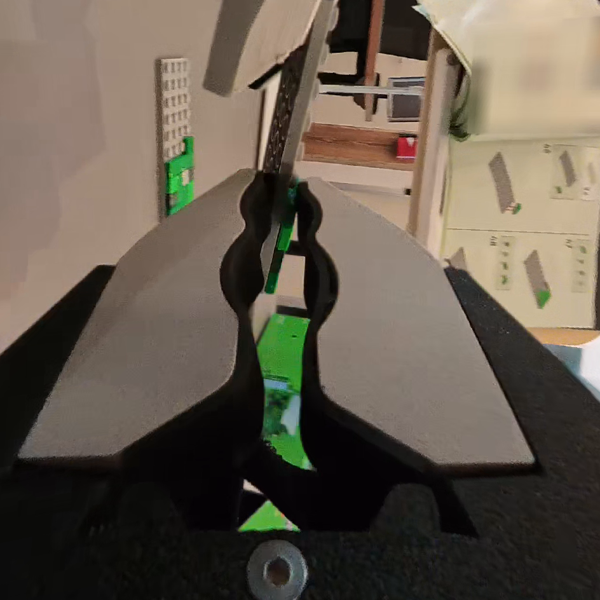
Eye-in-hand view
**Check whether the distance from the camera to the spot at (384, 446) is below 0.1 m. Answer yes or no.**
yes

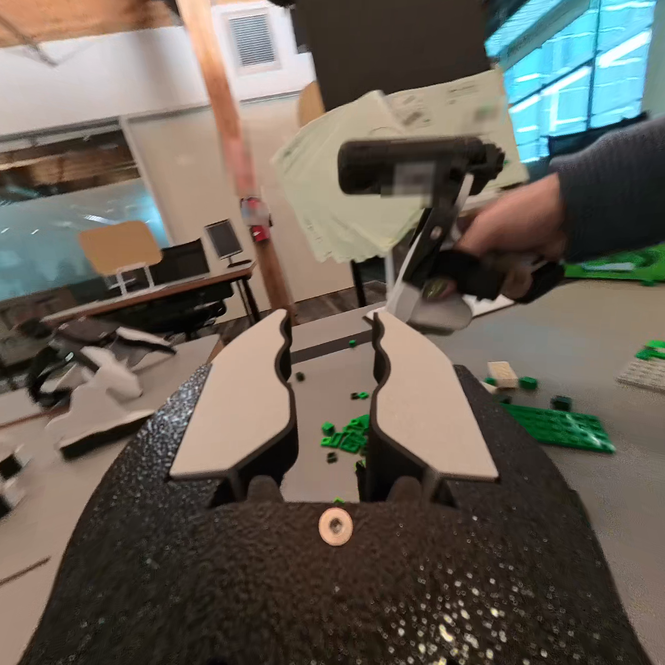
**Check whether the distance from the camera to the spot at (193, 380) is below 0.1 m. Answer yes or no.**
yes

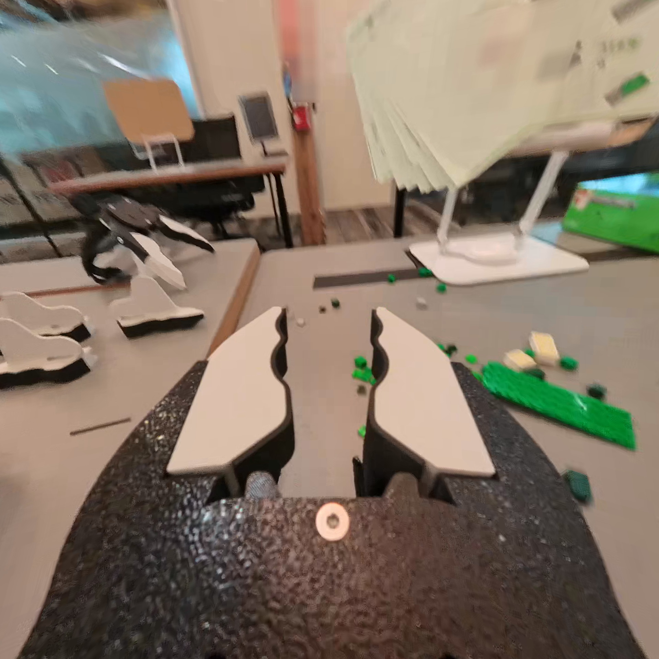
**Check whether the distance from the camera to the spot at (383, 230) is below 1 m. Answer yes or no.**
no

